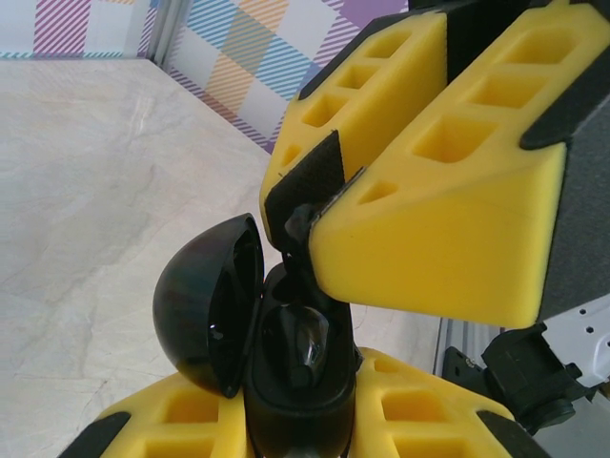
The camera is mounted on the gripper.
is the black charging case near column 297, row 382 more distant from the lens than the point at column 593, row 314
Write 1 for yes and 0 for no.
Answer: 0
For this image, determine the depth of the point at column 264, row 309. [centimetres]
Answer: 7.9 cm
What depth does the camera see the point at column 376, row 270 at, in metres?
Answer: 0.062 m
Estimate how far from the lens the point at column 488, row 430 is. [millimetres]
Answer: 56 mm
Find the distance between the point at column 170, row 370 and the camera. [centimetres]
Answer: 31.7 cm
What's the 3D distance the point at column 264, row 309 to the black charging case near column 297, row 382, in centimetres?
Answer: 2.1 cm
